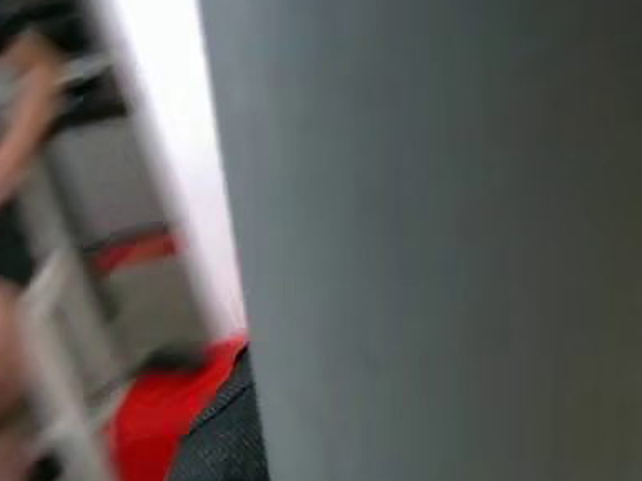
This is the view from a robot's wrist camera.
[request] Give the depth of the leg seen at <536, 205> relative to the camera.
[reply] 4.2 centimeters.
[request] Please determine how far apart the spot at pixel <626, 248> and the leg seen at <536, 205> are.
[reply] 0.7 centimeters.
[request] What depth does the camera see the spot at pixel <597, 423> at?
[reply] 4.7 centimeters.
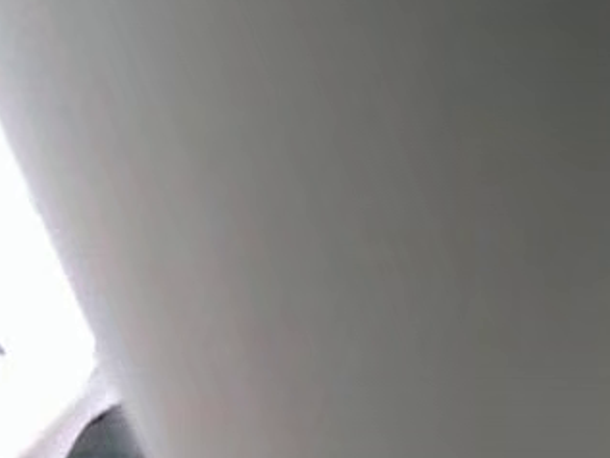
[request] Give the depth of the spot at pixel <406, 25> relative to the camera.
[reply] 3.9 centimeters.
[request] Please determine how far apart the spot at pixel <543, 262> and the leg seen at <470, 301> are.
[reply] 0.5 centimeters.
[request] What depth does the camera see the leg seen at <470, 301> at?
[reply] 4.4 centimeters.
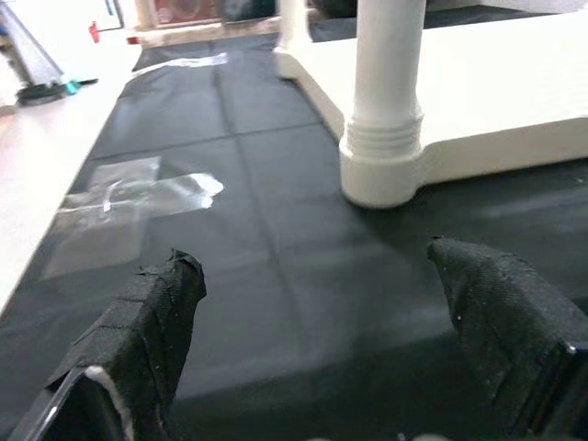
[request] Give the depth of the spot at pixel <482, 297> relative to the camera.
[reply] 8.0 centimeters.
[request] Please determine how far apart the spot at pixel <482, 297> and the ringed corner socket seen at <380, 162> are.
[reply] 14.2 centimeters.
[request] What depth does the camera see the spot at pixel <276, 155> at?
[reply] 29.3 centimeters.
